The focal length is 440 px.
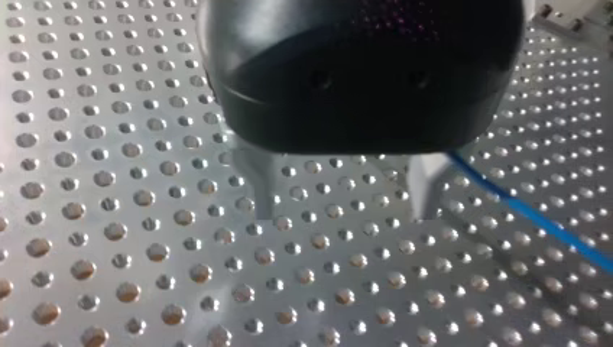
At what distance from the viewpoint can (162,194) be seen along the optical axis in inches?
7.99

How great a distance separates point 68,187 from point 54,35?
10.2 centimetres

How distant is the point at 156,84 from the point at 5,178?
0.09 meters

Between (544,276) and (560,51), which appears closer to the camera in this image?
(544,276)

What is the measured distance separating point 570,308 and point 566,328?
1.3cm

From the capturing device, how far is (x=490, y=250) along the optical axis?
0.23 metres

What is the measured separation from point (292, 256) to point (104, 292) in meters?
0.08

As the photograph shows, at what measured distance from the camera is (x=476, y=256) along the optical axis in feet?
0.75

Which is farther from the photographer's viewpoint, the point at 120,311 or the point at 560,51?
the point at 560,51

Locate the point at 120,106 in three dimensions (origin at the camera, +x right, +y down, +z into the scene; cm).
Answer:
(-9.9, -4.2, 22.8)

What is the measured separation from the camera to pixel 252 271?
0.19 meters

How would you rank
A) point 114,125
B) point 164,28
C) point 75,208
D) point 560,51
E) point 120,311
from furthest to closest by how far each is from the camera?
point 560,51
point 164,28
point 114,125
point 75,208
point 120,311

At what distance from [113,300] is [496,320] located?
0.17m

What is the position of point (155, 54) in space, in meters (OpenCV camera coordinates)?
(-0.089, -0.076, 0.252)

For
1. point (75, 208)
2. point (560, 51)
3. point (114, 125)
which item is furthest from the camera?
point (560, 51)

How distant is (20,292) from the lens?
0.17m

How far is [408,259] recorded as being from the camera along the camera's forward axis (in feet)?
0.71

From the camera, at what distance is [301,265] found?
200 millimetres

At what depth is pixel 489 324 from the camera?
0.682 feet

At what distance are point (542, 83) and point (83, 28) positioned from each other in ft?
1.05

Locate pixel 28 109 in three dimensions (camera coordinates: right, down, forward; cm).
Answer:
(-13.5, -3.7, 21.1)

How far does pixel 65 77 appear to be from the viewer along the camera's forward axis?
22.7cm

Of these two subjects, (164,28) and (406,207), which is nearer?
(406,207)
